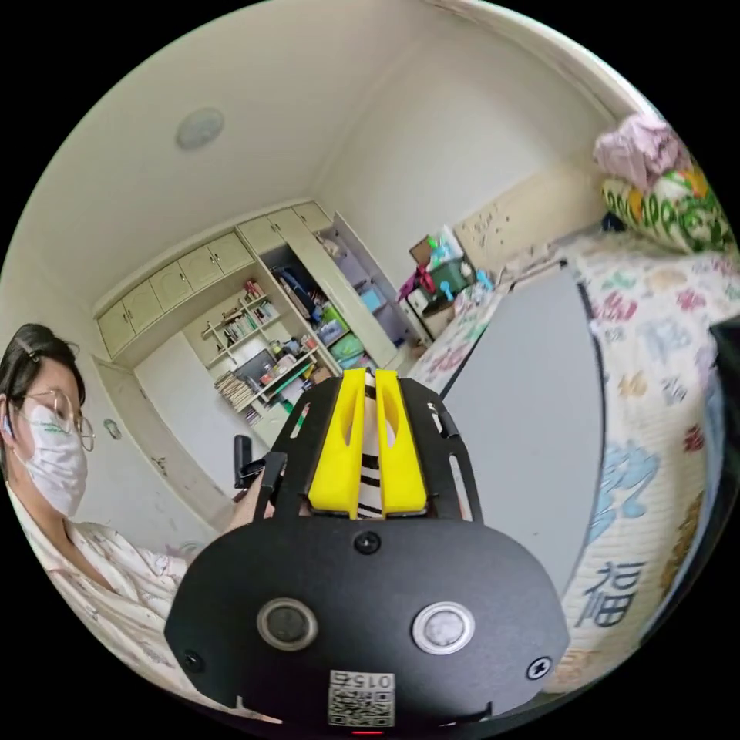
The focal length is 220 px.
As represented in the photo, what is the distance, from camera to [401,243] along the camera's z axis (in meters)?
3.282

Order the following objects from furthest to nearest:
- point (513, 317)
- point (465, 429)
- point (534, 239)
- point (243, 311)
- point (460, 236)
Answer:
point (243, 311), point (460, 236), point (534, 239), point (513, 317), point (465, 429)

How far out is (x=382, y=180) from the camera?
2.658 m

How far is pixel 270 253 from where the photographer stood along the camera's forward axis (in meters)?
3.193

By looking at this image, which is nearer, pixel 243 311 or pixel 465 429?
pixel 465 429

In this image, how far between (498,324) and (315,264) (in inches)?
129.81

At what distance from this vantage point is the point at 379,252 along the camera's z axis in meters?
3.687

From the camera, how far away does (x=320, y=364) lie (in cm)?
385.6

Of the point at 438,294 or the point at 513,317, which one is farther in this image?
the point at 438,294

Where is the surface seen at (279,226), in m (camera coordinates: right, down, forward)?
(-1.679, -2.746, 3.238)

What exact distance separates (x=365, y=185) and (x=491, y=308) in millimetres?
3060

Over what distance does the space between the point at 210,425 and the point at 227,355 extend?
1.294 metres

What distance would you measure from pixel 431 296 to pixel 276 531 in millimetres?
3399

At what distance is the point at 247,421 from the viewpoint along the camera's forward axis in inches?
127.20

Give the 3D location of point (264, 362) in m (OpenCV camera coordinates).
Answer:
(-1.895, -0.229, 3.614)

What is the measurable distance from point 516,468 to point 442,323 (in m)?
2.549

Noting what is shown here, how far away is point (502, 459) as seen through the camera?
23.90 inches

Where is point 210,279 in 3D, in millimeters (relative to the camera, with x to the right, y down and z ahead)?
(-2585, -1551, 2743)

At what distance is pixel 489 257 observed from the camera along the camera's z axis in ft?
7.934

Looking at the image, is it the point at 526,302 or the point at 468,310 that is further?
the point at 468,310

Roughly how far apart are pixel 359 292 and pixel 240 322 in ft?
7.944

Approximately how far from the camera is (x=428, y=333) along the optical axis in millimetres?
3290

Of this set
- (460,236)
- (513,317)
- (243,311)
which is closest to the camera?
(513,317)
